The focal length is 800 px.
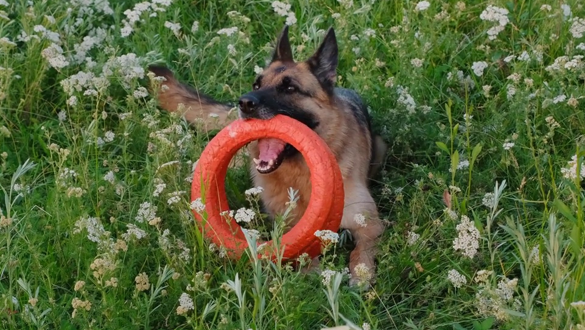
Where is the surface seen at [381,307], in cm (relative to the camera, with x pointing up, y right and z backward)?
(-70, 44, -392)

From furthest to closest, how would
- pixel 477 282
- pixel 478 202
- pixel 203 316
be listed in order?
1. pixel 478 202
2. pixel 477 282
3. pixel 203 316

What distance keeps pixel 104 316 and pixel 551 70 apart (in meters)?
3.22

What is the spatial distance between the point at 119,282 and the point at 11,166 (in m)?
1.92

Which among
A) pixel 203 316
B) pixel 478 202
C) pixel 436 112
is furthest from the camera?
pixel 436 112

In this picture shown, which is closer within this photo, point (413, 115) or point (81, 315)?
point (81, 315)

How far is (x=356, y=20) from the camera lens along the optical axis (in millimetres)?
6437

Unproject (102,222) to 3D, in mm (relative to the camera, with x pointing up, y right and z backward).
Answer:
(-319, -1048, -4401)

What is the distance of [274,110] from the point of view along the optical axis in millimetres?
4774

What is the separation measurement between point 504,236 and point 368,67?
1919 millimetres

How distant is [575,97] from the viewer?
5046 mm

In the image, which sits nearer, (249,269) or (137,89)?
(249,269)

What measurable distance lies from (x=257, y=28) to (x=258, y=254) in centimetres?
339

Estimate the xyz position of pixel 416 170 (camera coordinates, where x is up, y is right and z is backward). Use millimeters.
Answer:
(-34, 761, -4902)

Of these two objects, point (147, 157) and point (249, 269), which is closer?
point (249, 269)

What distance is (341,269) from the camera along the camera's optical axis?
12.2 feet

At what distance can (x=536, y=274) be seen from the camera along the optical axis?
3644 millimetres

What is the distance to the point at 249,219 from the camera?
357 cm

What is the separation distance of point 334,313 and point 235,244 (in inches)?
52.5

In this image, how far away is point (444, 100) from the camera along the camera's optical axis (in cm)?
578

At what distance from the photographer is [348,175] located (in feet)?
16.5

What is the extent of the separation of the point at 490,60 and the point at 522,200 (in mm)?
2108

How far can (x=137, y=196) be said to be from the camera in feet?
15.3
